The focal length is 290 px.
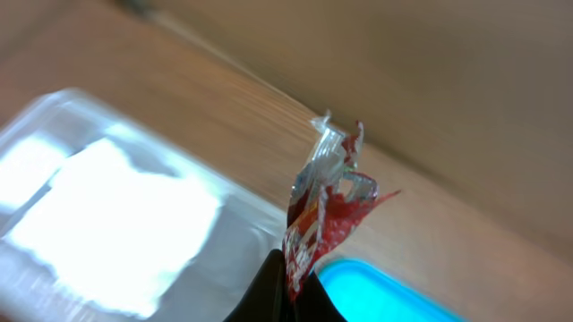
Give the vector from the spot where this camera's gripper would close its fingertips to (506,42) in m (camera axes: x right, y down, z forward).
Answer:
(0.165, -0.124, 0.121)

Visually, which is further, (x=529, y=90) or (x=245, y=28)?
(x=245, y=28)

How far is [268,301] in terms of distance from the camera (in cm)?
6.1

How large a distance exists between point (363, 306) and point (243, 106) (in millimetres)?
322

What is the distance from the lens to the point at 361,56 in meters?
0.316

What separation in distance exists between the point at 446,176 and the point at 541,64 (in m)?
0.216

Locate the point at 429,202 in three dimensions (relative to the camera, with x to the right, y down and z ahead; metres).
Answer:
(0.202, 0.058, 0.415)

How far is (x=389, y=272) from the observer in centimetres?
37.6

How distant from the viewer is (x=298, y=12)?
32.3cm

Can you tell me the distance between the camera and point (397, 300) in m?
0.361

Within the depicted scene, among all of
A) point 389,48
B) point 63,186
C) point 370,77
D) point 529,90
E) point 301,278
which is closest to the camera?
point 301,278

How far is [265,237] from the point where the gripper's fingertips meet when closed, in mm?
287

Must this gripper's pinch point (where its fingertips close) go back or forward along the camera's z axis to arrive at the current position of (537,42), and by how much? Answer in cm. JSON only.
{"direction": "forward", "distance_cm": 10.9}

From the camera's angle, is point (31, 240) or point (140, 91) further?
point (140, 91)

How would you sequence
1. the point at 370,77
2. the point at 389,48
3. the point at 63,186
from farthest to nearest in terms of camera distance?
1. the point at 63,186
2. the point at 370,77
3. the point at 389,48

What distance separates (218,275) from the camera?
0.353 m

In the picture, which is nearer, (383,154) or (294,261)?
(294,261)

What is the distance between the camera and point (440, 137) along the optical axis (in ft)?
1.127

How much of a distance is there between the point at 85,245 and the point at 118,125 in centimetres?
16.1

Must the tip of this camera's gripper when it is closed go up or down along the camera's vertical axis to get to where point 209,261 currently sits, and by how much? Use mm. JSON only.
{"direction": "down", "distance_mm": 89}

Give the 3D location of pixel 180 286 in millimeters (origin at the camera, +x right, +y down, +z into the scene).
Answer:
(-128, 149, 345)

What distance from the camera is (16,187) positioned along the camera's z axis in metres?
0.331

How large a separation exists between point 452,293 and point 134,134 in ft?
1.560

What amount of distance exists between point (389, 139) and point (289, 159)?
0.144 meters

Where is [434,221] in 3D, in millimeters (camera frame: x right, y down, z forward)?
(206, 83, 406)

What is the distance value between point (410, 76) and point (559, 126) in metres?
0.131

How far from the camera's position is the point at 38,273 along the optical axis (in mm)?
343
